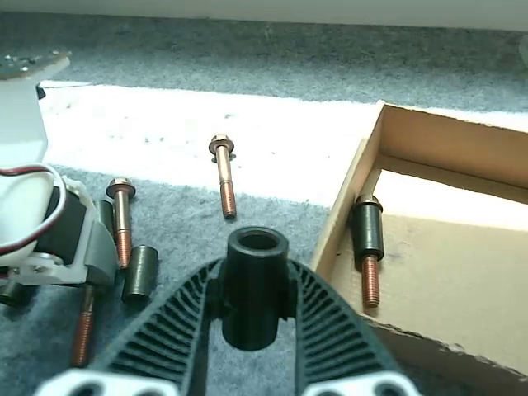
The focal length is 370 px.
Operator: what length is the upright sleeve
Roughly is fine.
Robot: Around 0.04 metres.
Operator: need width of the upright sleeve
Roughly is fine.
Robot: Around 0.02 metres.
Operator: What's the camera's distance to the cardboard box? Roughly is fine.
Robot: Around 0.27 metres.
